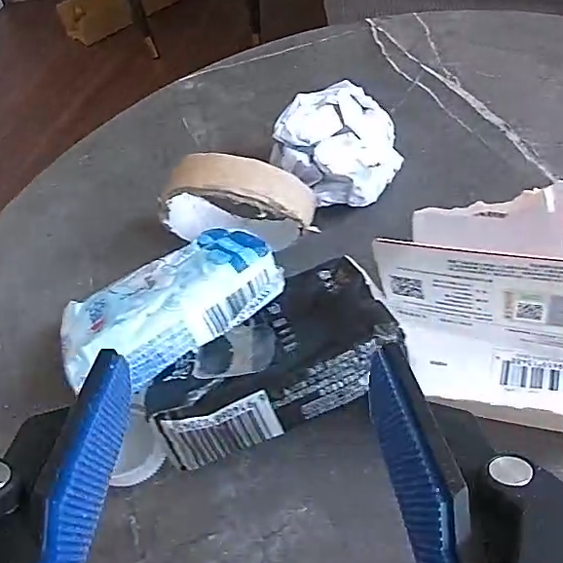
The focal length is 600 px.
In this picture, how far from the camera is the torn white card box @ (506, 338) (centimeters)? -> 17.0 cm
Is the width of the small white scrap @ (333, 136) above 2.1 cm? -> Yes
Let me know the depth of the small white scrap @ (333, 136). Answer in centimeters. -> 22.0 cm
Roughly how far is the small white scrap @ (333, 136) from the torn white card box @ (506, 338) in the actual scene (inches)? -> 3.8 in
